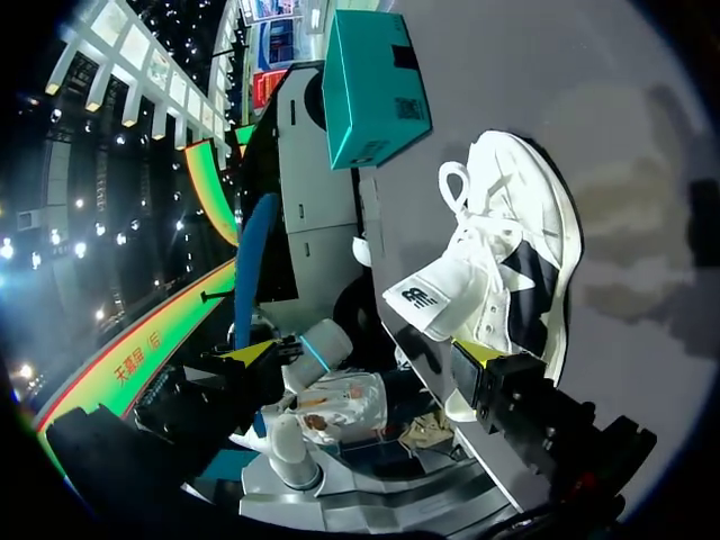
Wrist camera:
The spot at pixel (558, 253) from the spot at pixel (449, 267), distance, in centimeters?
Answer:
Roughly 9.8 centimeters in a straight line.
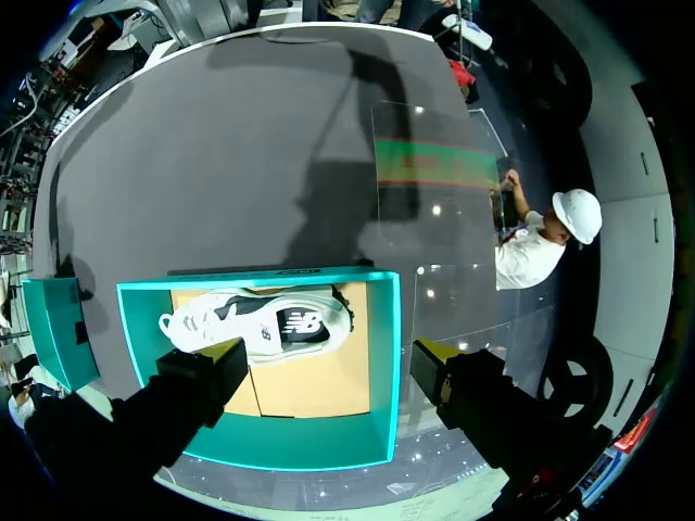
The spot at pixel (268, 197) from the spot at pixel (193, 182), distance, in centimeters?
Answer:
Roughly 15.5 centimeters in a straight line.
